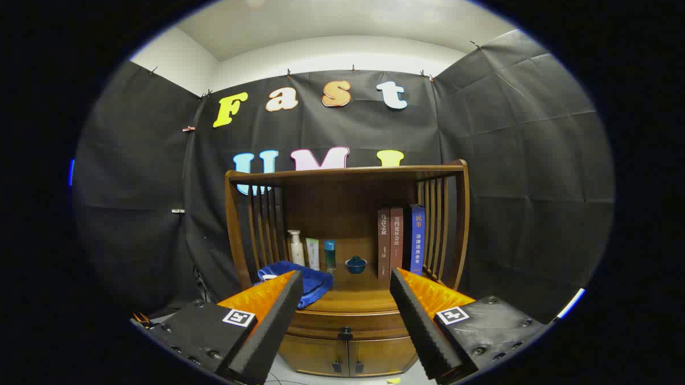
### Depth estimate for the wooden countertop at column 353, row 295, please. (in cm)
44.4 cm

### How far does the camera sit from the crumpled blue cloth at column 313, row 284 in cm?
43.5 cm

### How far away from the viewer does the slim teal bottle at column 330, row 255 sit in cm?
61.6 cm

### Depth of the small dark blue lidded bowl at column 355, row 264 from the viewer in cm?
58.6 cm

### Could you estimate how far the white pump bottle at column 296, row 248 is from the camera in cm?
61.9 cm

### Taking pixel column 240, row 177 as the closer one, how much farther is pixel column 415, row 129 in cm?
74.5 cm

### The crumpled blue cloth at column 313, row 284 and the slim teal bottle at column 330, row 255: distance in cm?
18.6 cm

